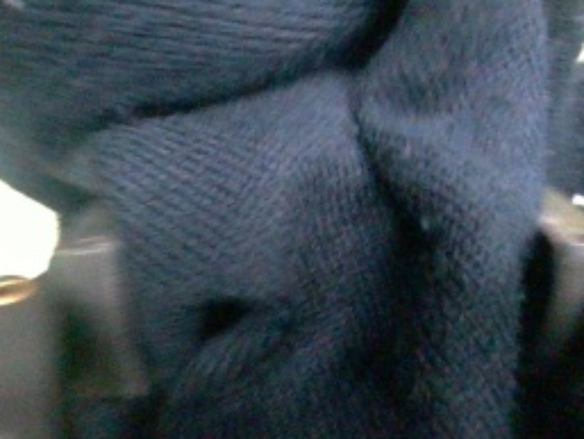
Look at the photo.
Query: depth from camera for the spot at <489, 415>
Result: 7.2 cm
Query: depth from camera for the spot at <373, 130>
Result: 7.6 cm
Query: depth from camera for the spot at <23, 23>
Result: 7.9 cm
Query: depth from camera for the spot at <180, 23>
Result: 7.9 cm
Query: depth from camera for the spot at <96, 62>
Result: 7.8 cm
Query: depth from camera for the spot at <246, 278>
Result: 7.5 cm
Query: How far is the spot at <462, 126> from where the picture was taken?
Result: 7.5 cm
